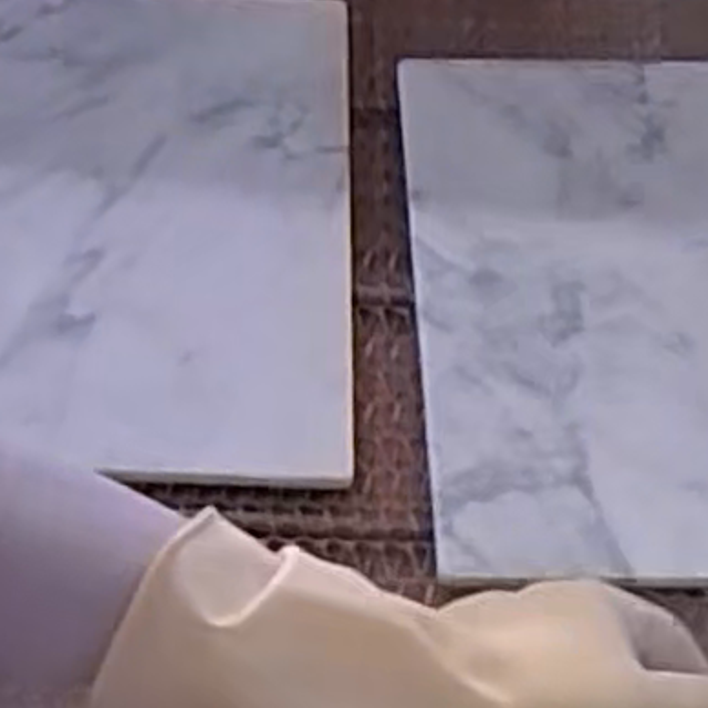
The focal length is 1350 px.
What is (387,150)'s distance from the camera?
704 mm

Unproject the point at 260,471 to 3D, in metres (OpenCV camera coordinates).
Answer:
(-0.040, 0.051, 0.578)

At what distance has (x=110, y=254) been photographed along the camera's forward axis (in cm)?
62.3

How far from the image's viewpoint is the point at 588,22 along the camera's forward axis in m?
0.76

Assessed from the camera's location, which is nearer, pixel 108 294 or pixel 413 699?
pixel 413 699

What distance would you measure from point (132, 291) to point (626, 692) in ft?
0.96

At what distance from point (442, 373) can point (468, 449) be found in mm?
41

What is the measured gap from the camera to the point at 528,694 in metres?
0.42

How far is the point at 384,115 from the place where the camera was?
0.72 metres

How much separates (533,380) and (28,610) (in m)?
0.29

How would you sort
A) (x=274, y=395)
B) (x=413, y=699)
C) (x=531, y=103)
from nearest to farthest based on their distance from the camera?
(x=413, y=699), (x=274, y=395), (x=531, y=103)

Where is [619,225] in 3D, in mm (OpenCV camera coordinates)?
(128, -62, 669)

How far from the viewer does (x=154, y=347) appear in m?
0.60

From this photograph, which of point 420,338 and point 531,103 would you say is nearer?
point 420,338

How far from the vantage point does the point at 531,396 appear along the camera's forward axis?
60.1 cm

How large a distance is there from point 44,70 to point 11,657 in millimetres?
388

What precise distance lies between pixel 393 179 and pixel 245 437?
0.580 feet

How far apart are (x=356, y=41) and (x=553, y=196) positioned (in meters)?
0.17

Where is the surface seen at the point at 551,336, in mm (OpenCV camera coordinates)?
(90, -7, 623)

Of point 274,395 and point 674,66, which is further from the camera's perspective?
point 674,66

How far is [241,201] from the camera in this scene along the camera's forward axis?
2.155 ft

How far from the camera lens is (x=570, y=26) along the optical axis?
0.76 metres

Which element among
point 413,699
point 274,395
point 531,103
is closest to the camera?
point 413,699
